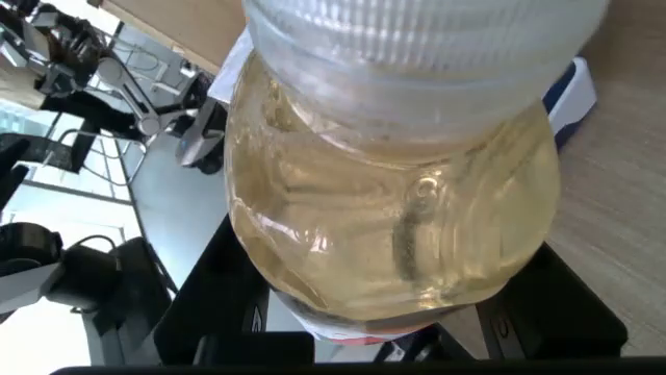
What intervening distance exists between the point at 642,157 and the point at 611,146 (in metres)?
0.02

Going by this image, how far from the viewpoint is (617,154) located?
27.4 centimetres

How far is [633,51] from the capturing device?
289 mm

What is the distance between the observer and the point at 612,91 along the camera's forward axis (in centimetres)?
28.9

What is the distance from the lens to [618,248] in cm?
25.6

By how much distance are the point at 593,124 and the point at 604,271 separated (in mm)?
123

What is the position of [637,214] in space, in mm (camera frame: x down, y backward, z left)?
(22, -255, -229)

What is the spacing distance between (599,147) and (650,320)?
134 mm

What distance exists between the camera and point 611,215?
0.26 m

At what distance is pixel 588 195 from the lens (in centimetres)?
27.8

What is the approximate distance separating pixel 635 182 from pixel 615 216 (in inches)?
1.16

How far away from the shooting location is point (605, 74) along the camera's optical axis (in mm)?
296

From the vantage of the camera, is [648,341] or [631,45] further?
[631,45]

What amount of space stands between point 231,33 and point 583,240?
73.1 cm

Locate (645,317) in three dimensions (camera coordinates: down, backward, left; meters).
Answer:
(0.092, -0.237, -0.217)

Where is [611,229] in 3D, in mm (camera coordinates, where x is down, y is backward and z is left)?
(35, -262, -215)

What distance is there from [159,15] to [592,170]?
74.2cm

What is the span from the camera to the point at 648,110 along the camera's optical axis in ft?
0.89

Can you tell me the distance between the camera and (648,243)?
0.25 meters
